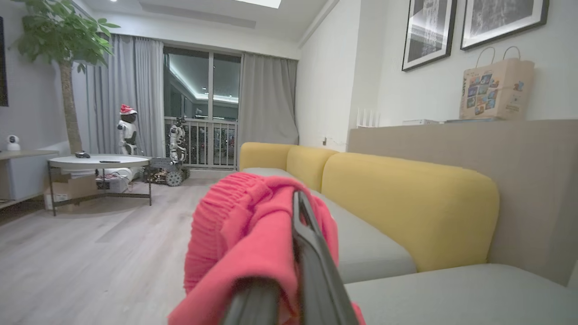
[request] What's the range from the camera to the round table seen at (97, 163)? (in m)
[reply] 1.84
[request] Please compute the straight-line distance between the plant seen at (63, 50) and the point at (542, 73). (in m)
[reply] 3.59
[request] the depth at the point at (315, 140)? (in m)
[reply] 2.86
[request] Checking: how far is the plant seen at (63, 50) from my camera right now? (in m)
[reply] 2.10
